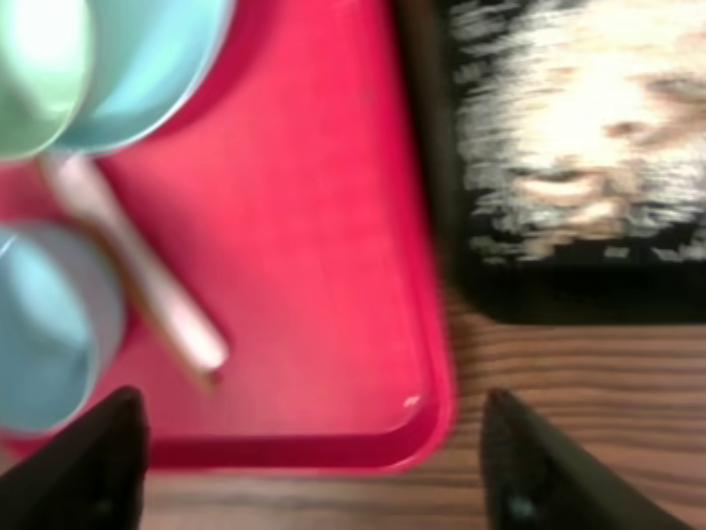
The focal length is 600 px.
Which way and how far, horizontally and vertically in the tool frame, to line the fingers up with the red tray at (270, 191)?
2.2 centimeters to the left, 5.1 centimeters down
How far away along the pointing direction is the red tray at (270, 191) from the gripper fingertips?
roughly 20.1 centimeters
